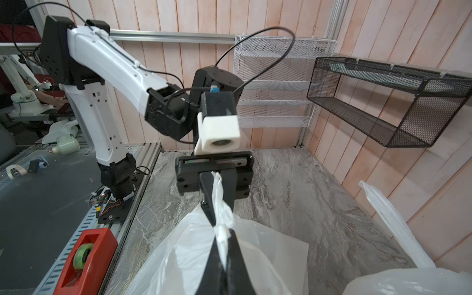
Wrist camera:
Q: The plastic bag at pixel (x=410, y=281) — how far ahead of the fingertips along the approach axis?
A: 0.06 m
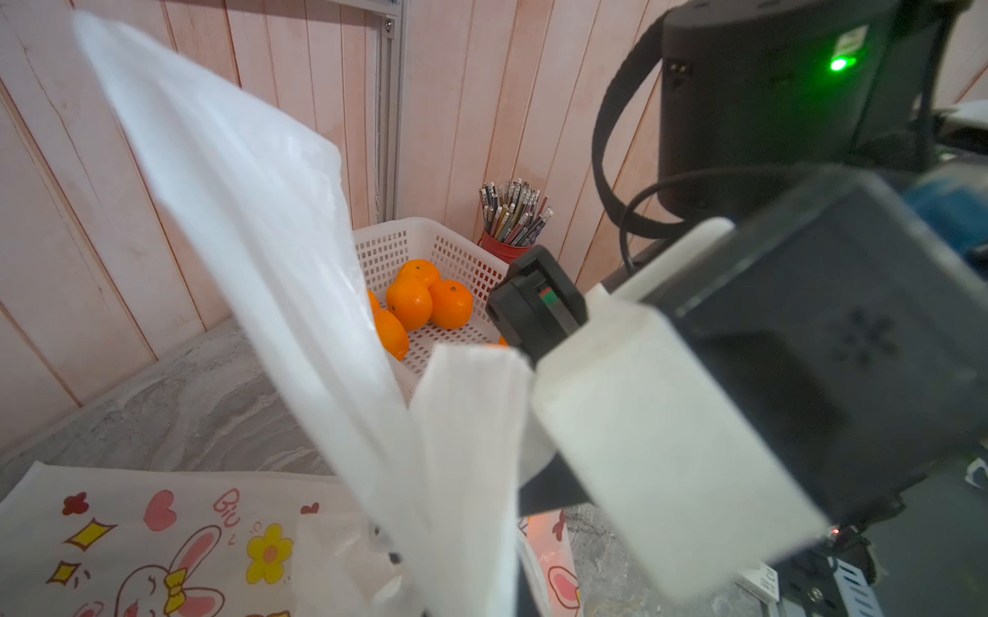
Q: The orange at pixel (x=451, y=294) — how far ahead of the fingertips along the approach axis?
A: 0.41 m
